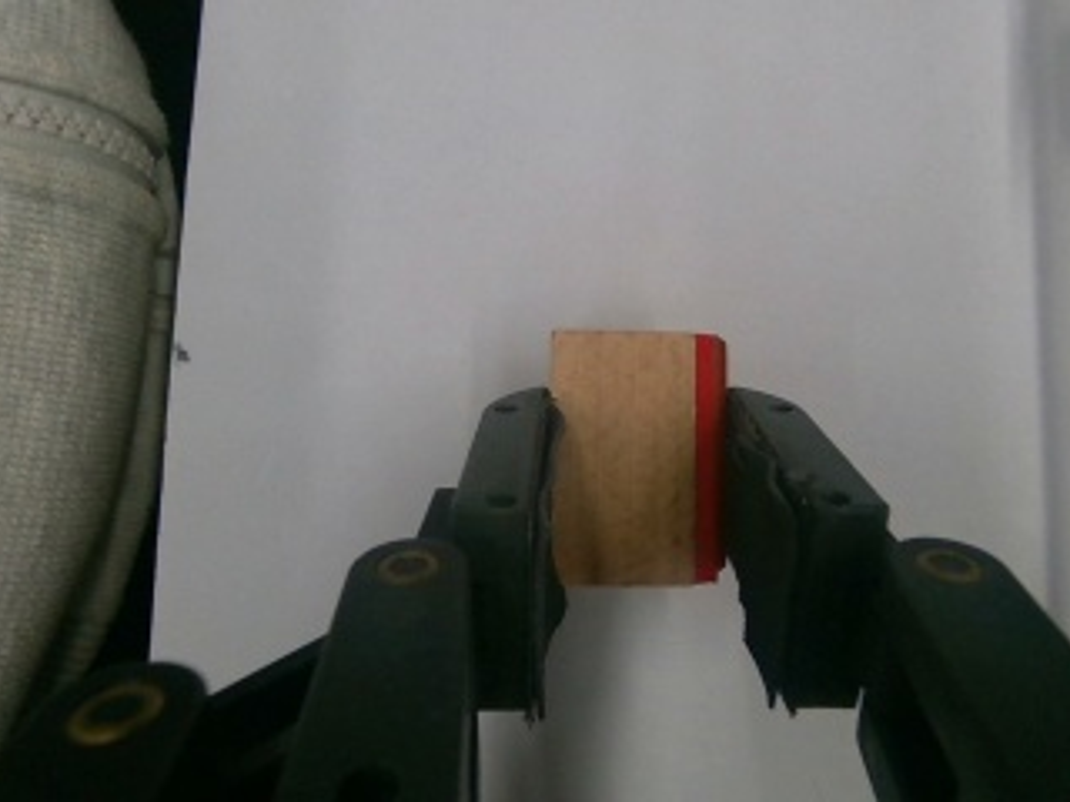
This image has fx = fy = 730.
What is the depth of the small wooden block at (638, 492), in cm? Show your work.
Real span ~ 3.2 cm
Opposite edges: (638, 332), (638, 583)
Span in the image = 583 - 332 = 251 px
Distance from the camera = focal length * real span / span in the image = 730 * 3.2 / 251 = 9.3 cm
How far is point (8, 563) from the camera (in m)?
0.122
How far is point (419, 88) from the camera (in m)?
0.130
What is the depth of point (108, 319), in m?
0.130
